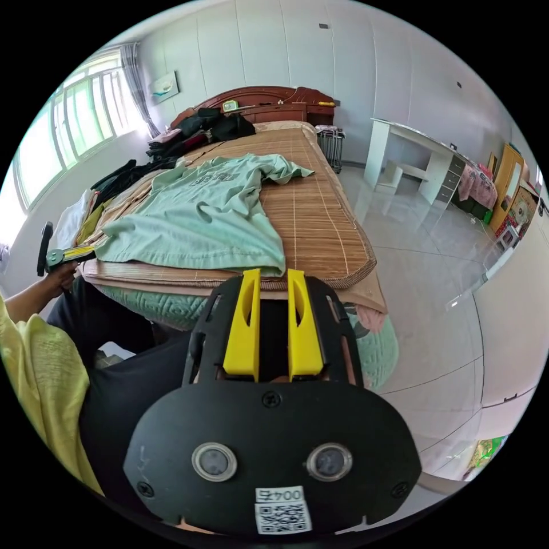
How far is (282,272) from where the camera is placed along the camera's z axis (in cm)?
20.3

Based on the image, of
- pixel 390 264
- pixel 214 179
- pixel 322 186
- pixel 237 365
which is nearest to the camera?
pixel 237 365

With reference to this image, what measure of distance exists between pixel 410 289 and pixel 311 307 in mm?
1200

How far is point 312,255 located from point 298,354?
7.11 inches

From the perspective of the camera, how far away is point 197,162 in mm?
794

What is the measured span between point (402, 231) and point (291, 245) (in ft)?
5.02

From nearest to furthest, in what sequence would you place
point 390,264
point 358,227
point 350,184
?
point 358,227, point 390,264, point 350,184

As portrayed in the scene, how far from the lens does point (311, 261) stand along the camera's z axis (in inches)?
8.78

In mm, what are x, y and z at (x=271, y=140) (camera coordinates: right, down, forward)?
(-24, -1035, 946)

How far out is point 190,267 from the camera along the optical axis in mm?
232

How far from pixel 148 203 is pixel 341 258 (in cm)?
70.8

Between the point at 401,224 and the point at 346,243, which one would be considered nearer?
the point at 346,243

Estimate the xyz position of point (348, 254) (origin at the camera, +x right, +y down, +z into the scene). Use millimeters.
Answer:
(110, -35, 223)

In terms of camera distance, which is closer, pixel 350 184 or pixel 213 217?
pixel 213 217

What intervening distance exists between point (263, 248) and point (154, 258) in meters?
0.21

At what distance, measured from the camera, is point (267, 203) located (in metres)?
0.36

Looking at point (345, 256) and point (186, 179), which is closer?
point (345, 256)

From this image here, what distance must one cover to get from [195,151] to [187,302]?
1596 millimetres

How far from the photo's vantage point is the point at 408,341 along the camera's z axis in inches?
27.43

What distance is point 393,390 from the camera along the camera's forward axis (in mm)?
570

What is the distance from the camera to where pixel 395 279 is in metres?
0.92

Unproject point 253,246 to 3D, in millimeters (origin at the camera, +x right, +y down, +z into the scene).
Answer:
(-32, -48, 235)

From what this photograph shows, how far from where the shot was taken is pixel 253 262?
0.713ft
